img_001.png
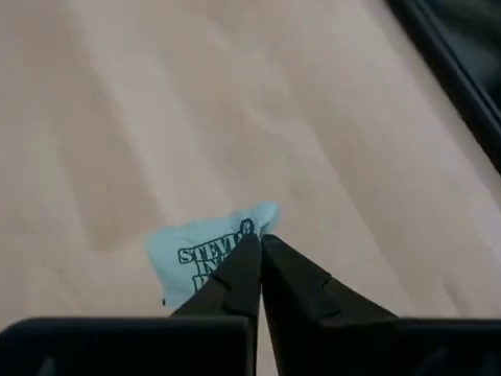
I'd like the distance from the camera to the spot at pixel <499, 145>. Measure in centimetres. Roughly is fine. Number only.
33
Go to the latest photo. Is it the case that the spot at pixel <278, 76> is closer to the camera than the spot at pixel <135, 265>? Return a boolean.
false
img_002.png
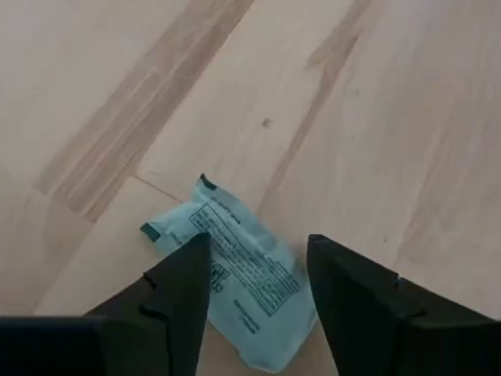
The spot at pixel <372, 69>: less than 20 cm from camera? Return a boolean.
true
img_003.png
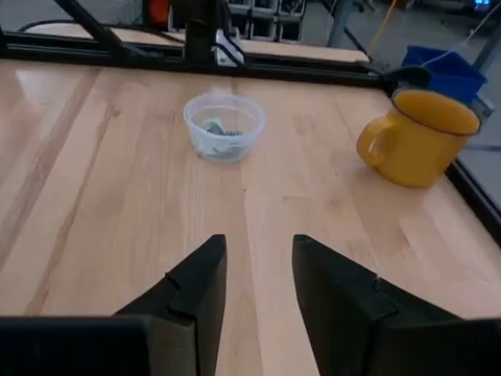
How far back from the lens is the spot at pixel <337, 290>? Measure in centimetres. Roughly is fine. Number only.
7
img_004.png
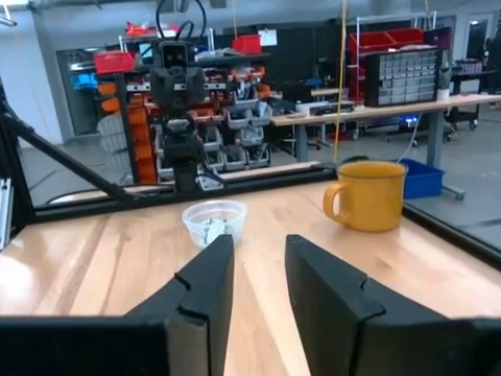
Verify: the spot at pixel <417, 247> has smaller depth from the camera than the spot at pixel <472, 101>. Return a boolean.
true
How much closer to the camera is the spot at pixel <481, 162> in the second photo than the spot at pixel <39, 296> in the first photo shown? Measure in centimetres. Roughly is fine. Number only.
6
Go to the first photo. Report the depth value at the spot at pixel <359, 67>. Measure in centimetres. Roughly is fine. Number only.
33
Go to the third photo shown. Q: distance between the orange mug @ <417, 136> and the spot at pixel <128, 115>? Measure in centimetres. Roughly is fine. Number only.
39
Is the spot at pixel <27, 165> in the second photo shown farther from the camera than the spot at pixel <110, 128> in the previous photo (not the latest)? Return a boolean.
false
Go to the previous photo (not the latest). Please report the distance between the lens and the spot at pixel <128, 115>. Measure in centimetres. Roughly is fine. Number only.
49
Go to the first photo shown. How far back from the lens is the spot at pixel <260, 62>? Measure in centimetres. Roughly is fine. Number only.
29
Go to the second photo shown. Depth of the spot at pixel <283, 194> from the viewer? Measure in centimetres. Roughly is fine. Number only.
12
